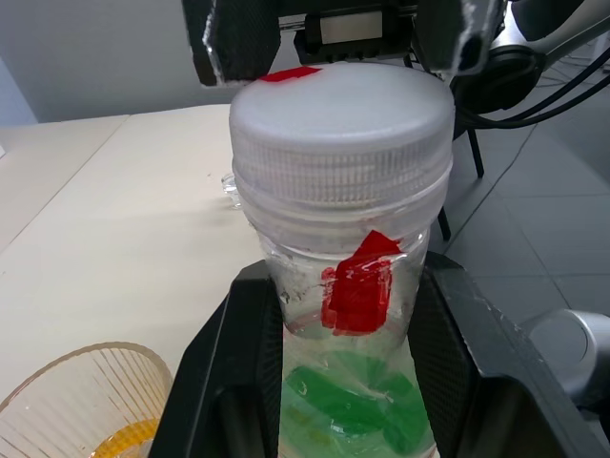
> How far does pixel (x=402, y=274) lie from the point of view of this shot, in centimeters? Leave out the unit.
6.7
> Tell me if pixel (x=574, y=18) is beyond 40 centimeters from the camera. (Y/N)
N
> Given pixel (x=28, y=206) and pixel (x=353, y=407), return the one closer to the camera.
pixel (x=353, y=407)
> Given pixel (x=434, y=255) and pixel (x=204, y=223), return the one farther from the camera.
pixel (x=204, y=223)
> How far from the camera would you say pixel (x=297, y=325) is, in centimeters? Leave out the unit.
7.7
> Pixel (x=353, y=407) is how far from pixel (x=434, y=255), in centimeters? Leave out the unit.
4.3
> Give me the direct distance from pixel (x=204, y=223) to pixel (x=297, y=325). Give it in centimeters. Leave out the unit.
30.4
